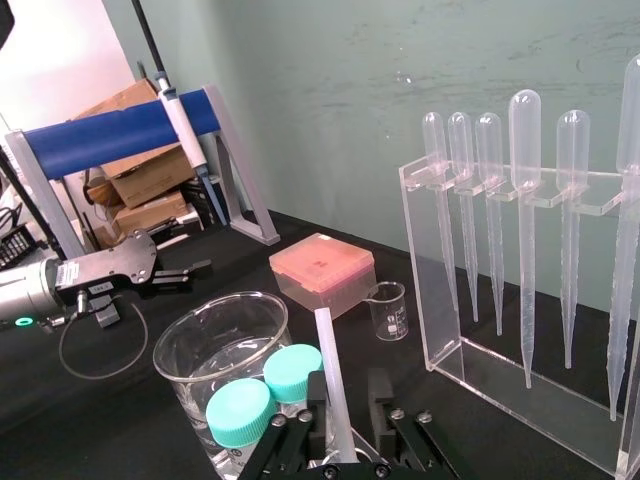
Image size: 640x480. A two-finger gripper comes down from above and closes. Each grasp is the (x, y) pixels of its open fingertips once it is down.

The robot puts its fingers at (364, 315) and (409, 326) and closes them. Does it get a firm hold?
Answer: Yes

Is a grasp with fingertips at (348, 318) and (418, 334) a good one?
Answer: No

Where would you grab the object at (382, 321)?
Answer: [[360, 321], [418, 311]]

